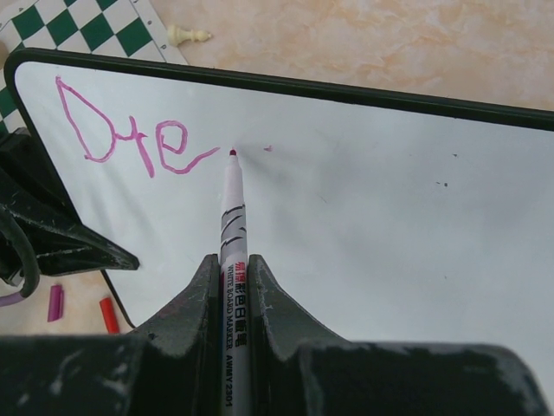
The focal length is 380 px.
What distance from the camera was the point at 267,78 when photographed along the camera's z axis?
0.154 m

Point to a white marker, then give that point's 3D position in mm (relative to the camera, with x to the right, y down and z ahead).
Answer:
[234,234], at (-16, 10, 136)

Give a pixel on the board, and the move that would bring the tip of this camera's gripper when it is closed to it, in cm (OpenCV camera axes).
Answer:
(417,217), offset (8.4, -1.7, 4.1)

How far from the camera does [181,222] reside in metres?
0.230

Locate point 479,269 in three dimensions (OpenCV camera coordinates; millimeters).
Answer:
(107, 33, 206)

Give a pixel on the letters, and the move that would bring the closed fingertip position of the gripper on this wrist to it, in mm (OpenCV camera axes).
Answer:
(136, 135), offset (-58, -59, 42)

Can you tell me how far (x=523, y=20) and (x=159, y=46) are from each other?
1.231 ft

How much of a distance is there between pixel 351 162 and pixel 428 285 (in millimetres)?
99

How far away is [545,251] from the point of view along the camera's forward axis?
187 mm

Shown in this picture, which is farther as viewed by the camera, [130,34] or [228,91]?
[130,34]

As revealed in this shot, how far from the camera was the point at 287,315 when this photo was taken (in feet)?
0.279

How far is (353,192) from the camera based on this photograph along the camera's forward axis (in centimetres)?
18.8

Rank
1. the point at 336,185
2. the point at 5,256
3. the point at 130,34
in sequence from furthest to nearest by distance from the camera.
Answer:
1. the point at 130,34
2. the point at 5,256
3. the point at 336,185

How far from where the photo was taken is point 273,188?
0.197m

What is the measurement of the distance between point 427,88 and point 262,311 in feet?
1.176

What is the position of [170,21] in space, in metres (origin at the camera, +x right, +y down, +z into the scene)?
(-0.126, -0.219, 0.430)

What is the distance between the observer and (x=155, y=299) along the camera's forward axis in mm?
312

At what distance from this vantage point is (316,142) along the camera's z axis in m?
0.171

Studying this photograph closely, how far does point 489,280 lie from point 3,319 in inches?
20.19

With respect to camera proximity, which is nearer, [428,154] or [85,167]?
[428,154]
